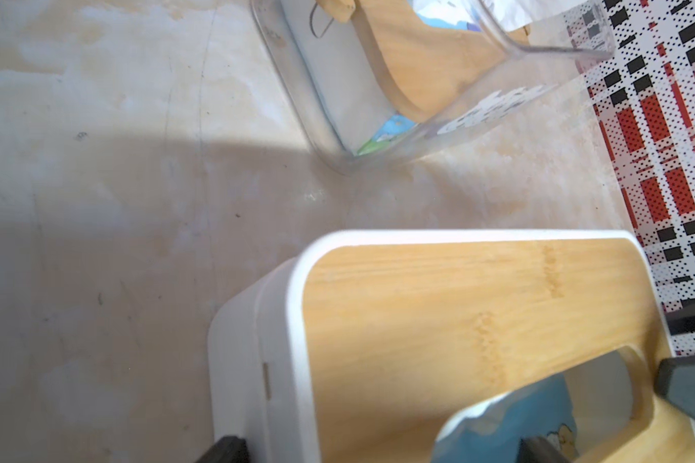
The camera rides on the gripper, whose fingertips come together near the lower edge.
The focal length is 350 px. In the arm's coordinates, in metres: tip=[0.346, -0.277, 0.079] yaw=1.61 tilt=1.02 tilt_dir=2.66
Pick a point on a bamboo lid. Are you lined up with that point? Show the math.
Bamboo lid: pixel (415, 304)
Spot straight below the gripper: (279, 439)
Error right in the image ≈ -0.006 m, after correcting for the viewing angle (in raw pixels, the point is right of the landing spot)
Error up in the image ≈ 0.035 m
Image right, in the arm's axes = (cos(yaw), sin(yaw)) = (cos(1.61), sin(1.61)) = (-0.039, 0.999)
Image up, in the arm's axes = (-sin(yaw), cos(yaw)) = (-0.999, -0.039)
Move = error right × image right + error up × image up = -0.006 × (-0.039, 0.999) + 0.035 × (-0.999, -0.039) = (-0.035, -0.007) m
New position = tip + move = (0.346, -0.277) + (-0.035, -0.007) = (0.311, -0.284) m
Length of the move = √((-0.035)² + (-0.007)²) = 0.036 m
Lined up (within 0.02 m)? 0.036 ≥ 0.02, so no
